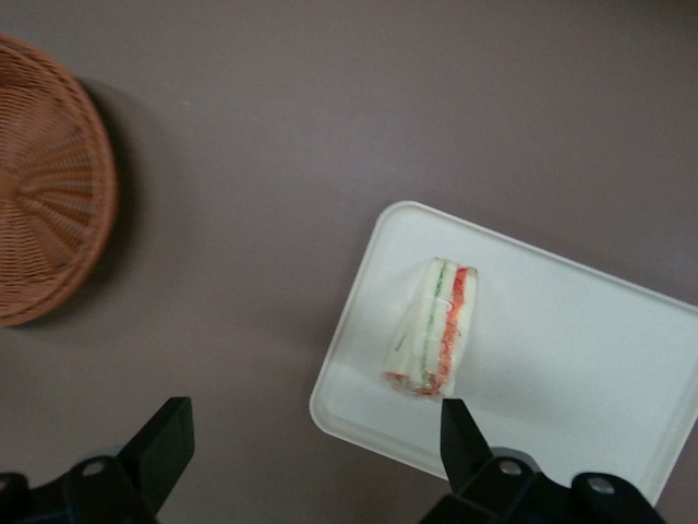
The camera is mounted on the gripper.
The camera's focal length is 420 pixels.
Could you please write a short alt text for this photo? A robot gripper above a wrapped sandwich on a white tray, with a wicker basket off to the left.
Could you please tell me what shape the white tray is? Rectangular with rounded corners.
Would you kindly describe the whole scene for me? A white tray holding what looks like a wrapped sandwich with red and green filling sits on a plain grey-brown surface. A reddish-brown woven basket is partly visible at the left edge. Two black gripper fingers reach in from the bottom of the view.
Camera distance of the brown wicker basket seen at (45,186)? Roughly 45.5 cm
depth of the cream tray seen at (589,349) Roughly 44.0 cm
